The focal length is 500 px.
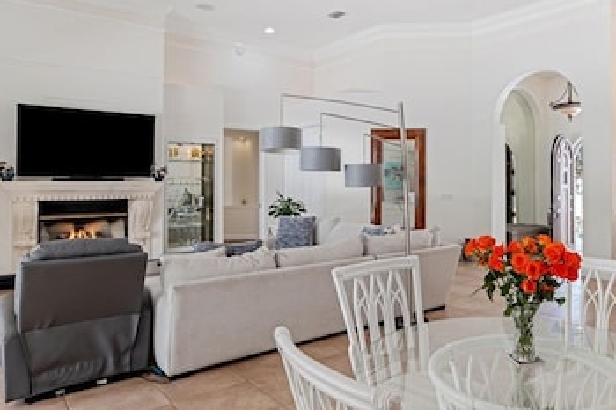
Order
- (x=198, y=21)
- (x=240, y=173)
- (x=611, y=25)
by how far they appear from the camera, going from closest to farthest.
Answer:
1. (x=611, y=25)
2. (x=198, y=21)
3. (x=240, y=173)

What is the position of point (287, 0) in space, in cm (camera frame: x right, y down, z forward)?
(-26, -288, 694)

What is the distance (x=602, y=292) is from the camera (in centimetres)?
232

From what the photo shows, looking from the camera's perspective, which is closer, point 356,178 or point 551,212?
point 356,178

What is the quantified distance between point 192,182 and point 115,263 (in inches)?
186

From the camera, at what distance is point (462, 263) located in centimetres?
765

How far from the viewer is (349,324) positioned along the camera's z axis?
2.33m

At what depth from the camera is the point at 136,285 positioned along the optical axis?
3730 mm

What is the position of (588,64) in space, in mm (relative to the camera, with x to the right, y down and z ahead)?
(3592, -1802, 5715)

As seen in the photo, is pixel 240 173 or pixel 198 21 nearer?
pixel 198 21

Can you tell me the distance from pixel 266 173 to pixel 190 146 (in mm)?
1623

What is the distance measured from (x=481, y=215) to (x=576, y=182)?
114 inches

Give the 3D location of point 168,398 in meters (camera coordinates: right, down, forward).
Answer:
(-0.84, 1.21, 3.51)

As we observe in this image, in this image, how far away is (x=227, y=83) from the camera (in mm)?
8945

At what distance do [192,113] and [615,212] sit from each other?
6.30 m

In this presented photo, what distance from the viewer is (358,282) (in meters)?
2.55

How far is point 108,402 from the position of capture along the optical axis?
353 centimetres

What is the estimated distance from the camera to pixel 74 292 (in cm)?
355

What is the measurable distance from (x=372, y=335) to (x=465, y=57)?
6.37 metres

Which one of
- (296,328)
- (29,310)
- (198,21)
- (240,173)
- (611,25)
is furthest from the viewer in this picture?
(240,173)

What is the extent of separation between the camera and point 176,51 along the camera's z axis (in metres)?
8.52

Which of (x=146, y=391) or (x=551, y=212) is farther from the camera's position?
(x=551, y=212)

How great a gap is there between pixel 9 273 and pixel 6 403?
12.1 feet
